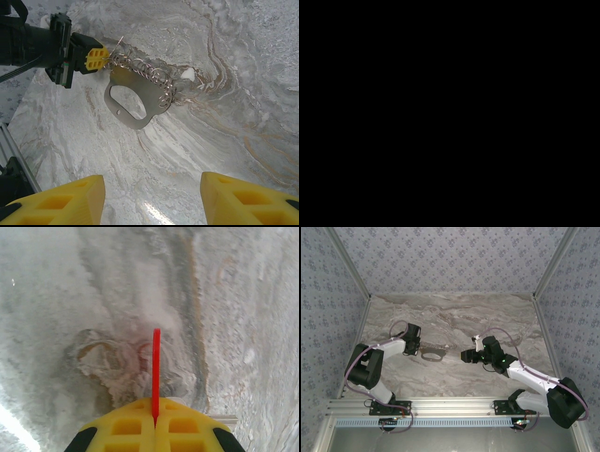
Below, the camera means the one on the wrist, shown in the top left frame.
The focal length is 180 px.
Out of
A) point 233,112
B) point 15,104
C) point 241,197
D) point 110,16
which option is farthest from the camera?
point 15,104

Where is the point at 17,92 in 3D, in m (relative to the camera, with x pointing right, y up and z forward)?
(-0.447, 0.067, 0.607)

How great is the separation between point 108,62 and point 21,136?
33.3cm

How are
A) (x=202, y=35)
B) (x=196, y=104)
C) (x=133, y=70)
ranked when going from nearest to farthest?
(x=196, y=104) < (x=202, y=35) < (x=133, y=70)

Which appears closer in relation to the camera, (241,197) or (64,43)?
(241,197)

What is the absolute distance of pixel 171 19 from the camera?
0.29 metres

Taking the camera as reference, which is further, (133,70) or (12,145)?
(12,145)

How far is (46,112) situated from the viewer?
440 millimetres

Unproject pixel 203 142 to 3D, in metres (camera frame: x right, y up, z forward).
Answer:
(0.059, -0.033, 0.201)

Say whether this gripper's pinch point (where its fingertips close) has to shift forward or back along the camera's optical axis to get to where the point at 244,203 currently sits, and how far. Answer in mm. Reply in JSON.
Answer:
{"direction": "back", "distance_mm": 20}

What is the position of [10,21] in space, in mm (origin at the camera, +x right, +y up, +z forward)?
(-166, 109, 215)

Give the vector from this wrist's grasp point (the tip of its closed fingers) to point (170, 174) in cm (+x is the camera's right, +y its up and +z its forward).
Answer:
(2.3, -3.6, 11.8)

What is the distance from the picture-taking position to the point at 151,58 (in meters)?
0.29

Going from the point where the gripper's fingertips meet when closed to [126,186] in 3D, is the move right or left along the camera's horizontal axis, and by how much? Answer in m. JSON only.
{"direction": "left", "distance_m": 0.032}

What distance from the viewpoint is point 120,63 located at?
1.091ft

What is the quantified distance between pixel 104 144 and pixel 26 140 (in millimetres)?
291

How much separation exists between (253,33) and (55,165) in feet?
1.26

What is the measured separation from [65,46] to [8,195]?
1.052 feet

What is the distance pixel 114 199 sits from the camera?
246mm

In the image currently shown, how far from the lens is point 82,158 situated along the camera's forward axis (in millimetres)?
310

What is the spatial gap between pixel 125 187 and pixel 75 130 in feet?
0.55

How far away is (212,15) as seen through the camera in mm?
250

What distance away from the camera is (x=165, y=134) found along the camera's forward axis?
233 mm

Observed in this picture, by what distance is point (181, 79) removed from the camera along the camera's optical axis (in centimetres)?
24.6

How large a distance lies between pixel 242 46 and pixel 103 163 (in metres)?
0.25

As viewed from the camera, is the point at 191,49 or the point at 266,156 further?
the point at 191,49

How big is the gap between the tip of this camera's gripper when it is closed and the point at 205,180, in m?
0.03
